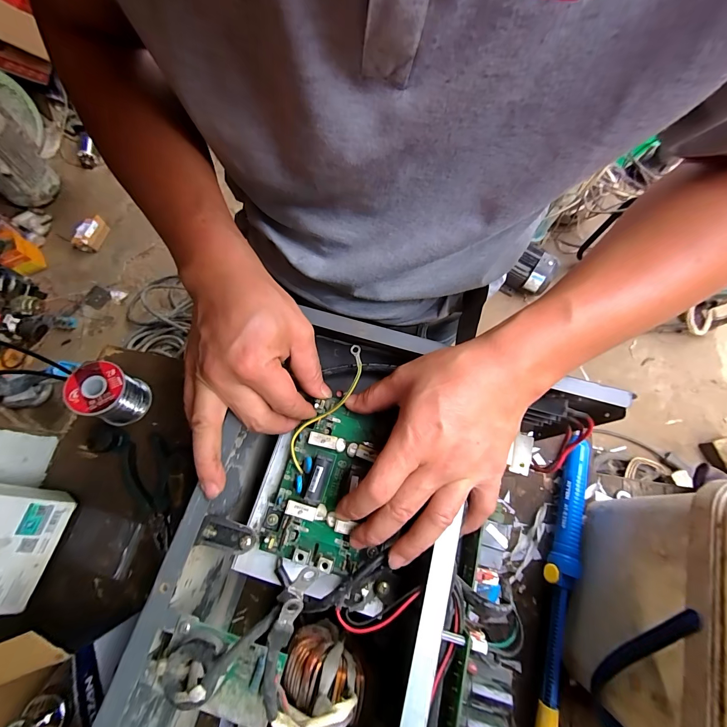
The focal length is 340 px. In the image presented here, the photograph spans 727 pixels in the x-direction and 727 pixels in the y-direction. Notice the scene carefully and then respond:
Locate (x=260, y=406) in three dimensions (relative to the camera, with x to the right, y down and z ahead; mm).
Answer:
(-72, 30, 239)

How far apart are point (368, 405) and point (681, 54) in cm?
24.1

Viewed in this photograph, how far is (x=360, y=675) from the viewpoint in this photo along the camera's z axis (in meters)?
0.245

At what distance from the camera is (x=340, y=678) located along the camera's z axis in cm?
24.0

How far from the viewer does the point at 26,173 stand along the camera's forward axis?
0.983 m

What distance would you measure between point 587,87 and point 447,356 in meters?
0.156

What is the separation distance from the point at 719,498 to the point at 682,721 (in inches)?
5.44

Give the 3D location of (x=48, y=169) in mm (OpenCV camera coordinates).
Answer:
(-962, -591, 1048)

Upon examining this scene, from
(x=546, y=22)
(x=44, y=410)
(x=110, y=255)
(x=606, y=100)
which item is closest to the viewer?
(x=546, y=22)

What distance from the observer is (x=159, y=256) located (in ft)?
3.858

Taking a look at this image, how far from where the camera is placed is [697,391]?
123.3 centimetres

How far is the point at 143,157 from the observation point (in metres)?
0.250

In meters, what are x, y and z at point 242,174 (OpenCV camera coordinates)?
(-0.095, -0.149, 0.270)

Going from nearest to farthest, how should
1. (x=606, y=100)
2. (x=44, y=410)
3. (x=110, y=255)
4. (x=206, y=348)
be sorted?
(x=606, y=100), (x=206, y=348), (x=44, y=410), (x=110, y=255)

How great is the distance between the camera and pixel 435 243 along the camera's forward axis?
26.4 cm

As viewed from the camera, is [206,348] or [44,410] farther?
[44,410]

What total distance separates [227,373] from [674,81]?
270 millimetres

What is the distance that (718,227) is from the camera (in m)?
0.198

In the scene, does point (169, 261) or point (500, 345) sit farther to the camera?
point (169, 261)

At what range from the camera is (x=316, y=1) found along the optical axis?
156 mm

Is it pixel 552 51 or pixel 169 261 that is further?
pixel 169 261

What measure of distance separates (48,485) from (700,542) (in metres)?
0.596

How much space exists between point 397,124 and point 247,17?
0.091 meters
